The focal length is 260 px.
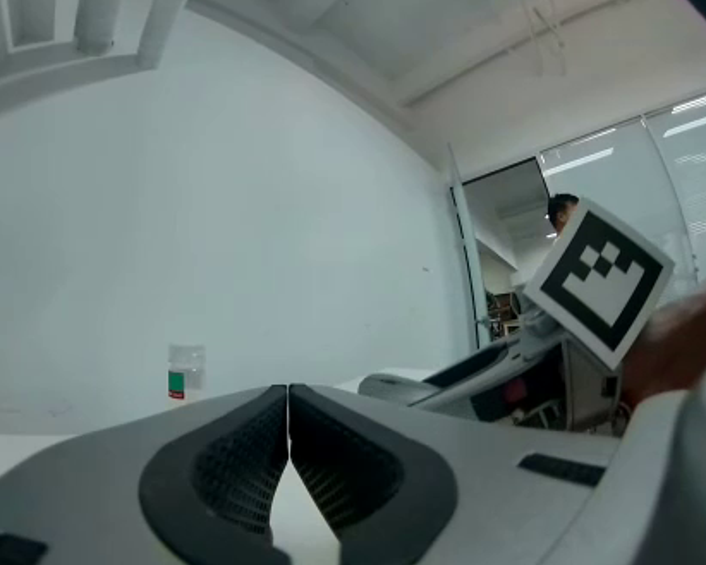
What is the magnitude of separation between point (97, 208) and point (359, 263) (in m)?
1.113

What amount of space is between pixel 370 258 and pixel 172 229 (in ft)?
3.223

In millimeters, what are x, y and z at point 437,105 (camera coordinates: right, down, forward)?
(1117, -2101, 2799)

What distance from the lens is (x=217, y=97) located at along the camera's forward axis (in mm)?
792

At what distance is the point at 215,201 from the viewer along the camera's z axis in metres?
0.751

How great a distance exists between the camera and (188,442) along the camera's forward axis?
0.058 meters

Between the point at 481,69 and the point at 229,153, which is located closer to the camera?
the point at 229,153

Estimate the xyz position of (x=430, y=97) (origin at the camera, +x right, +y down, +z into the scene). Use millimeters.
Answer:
(1060, -2244, 2816)

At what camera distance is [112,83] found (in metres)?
0.473

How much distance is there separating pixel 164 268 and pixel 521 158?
3208 mm

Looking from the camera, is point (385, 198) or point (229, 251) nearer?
point (229, 251)

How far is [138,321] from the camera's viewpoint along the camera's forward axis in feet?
1.743

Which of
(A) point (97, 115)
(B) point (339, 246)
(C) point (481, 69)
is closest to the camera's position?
(A) point (97, 115)

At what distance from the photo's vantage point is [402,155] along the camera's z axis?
2048 millimetres

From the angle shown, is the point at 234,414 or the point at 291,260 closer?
the point at 234,414

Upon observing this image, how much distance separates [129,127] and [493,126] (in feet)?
10.679

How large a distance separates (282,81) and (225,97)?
0.435 meters

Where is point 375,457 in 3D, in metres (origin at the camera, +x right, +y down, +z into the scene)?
(0.008, 0.050, 0.069)

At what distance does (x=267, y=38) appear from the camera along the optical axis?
4.209 ft

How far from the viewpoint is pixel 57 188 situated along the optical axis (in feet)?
1.224

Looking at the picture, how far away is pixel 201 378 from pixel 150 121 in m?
0.878

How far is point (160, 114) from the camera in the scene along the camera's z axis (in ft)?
2.007

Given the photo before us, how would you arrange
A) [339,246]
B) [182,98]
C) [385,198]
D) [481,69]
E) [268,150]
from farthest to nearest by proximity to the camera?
[481,69] → [385,198] → [339,246] → [268,150] → [182,98]
